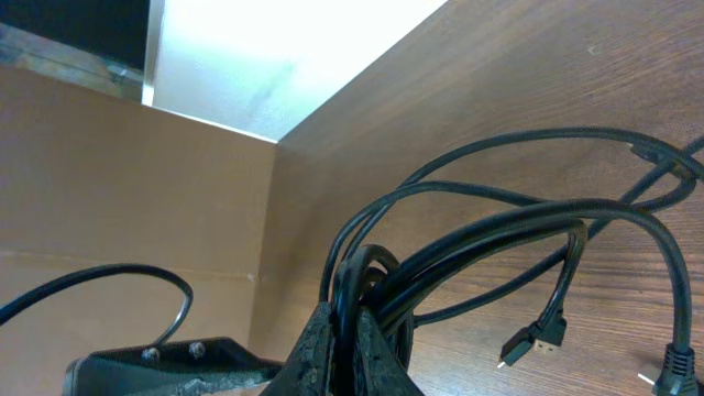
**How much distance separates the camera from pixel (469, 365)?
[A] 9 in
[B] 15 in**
[B] 15 in

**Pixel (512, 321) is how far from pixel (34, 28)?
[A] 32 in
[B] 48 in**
[B] 48 in

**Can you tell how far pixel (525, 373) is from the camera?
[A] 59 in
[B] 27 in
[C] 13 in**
[C] 13 in

